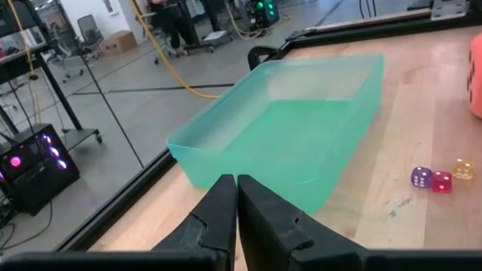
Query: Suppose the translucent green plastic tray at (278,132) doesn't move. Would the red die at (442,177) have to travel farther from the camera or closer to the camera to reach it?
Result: farther
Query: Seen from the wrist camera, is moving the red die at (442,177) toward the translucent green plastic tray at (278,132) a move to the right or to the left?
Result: left
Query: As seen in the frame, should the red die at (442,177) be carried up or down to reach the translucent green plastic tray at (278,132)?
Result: up
